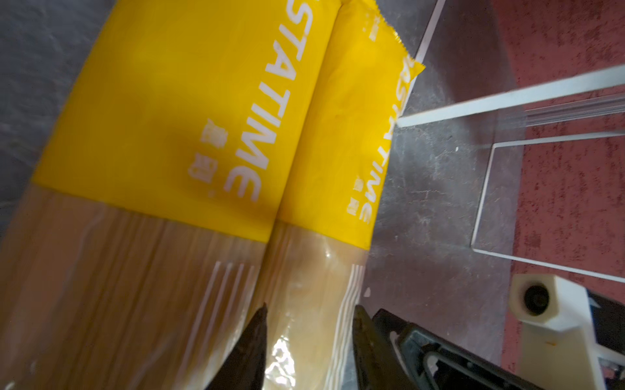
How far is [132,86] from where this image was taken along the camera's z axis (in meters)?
0.07

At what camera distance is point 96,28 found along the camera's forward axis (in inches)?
3.21

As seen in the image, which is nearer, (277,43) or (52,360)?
(52,360)

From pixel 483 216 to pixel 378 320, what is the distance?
0.36m

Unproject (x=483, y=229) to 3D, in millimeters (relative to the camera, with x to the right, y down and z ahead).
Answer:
(320, 62, 404)

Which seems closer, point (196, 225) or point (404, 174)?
point (196, 225)

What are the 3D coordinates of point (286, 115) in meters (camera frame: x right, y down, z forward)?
(-0.012, -0.036, 0.108)

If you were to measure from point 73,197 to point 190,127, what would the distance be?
39 millimetres

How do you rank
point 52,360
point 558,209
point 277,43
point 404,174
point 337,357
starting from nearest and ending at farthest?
point 52,360 < point 277,43 < point 337,357 < point 404,174 < point 558,209

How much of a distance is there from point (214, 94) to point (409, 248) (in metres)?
0.23

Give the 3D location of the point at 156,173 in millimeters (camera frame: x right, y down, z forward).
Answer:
(-53, -7, 76)

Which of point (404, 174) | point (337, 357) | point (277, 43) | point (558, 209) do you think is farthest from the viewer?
point (558, 209)

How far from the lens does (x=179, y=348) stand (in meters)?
0.08

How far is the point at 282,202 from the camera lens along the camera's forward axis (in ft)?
0.36

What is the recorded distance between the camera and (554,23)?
413mm

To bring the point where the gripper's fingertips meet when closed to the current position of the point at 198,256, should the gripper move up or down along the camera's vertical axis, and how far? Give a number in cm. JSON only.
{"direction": "up", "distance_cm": 2.8}

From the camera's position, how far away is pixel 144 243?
7.4 centimetres

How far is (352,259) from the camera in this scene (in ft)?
0.45

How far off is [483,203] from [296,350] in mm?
427

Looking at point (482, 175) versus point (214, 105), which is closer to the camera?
point (214, 105)

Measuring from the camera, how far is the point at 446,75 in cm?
27.9

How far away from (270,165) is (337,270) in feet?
0.23

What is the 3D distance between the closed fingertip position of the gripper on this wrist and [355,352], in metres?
0.02

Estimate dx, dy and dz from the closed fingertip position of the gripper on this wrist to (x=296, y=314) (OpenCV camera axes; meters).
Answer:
(-0.007, 0.008, 0.017)

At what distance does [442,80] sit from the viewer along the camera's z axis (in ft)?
0.89

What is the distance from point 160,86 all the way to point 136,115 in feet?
0.04

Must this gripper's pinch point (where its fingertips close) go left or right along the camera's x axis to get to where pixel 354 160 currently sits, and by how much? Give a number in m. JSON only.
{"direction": "right", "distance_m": 0.026}
